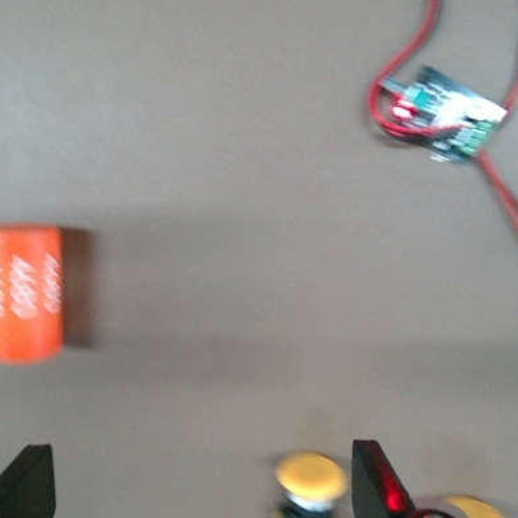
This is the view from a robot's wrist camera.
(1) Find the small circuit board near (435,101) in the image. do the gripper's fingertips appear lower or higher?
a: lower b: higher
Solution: a
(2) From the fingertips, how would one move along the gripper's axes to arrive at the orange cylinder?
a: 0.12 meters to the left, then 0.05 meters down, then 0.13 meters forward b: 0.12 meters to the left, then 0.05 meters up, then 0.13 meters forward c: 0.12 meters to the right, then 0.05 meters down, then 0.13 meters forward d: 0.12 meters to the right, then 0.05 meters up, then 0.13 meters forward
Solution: b
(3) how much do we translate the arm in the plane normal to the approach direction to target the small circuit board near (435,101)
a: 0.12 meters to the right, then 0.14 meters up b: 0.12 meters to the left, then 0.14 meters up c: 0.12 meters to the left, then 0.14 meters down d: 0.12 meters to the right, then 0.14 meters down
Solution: a
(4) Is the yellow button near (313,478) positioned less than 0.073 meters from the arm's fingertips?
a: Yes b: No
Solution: b
